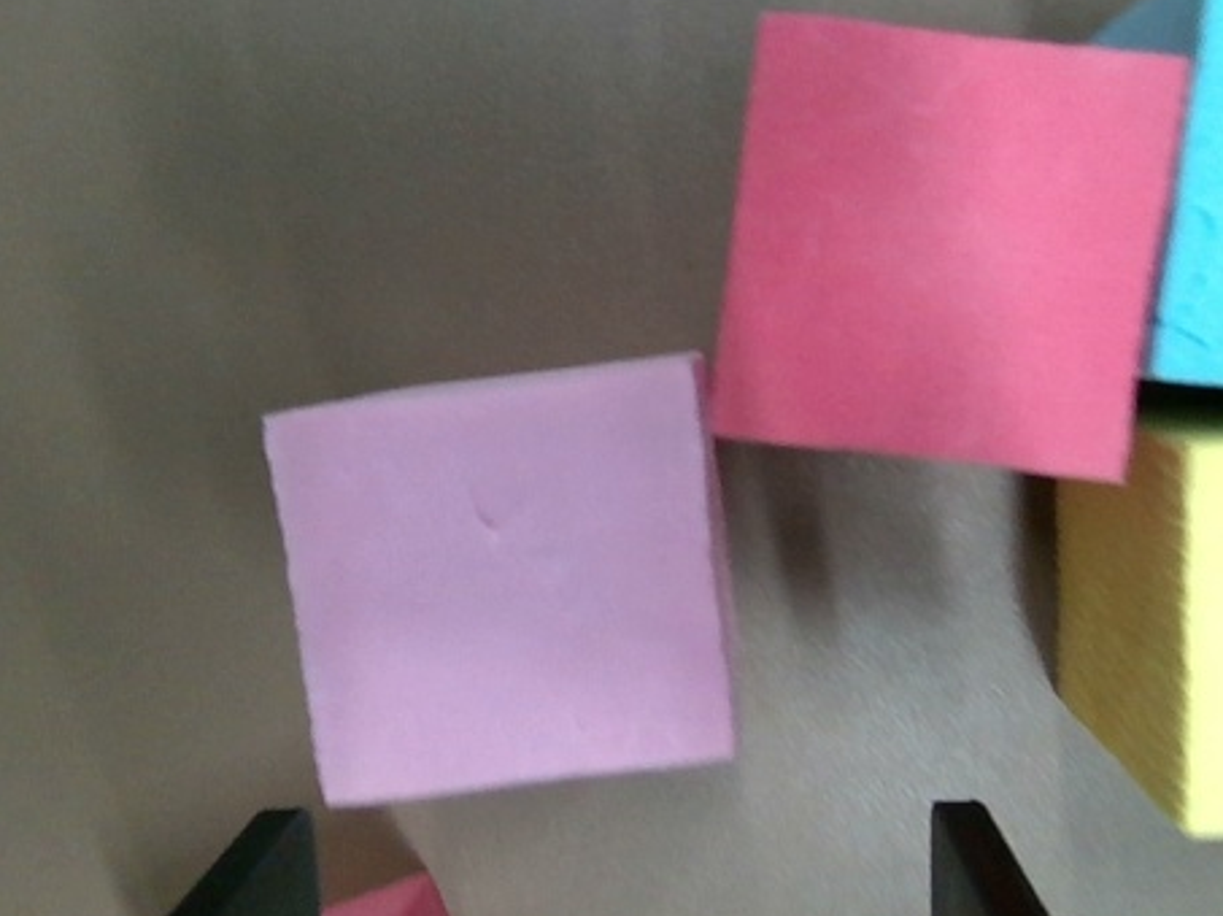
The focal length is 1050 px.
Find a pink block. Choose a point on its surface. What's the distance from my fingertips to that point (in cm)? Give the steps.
Where the fingertips would meet: at (626, 817), depth ≈ 16.4 cm
Pink block: at (954, 195), depth ≈ 14.1 cm
Forward = object depth - fingertip depth = 14.1 - 16.4 = -2.3 cm
Right of the fingertips ≈ 4.6 cm
Down from the fingertips ≈ -9.2 cm
Straight-line distance = √(forward² + right² + down²) = √((-2.3)² + 4.6² + (-9.2)²) = 10.5 cm
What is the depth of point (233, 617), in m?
0.211
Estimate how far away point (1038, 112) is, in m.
0.140
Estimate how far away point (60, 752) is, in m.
0.215
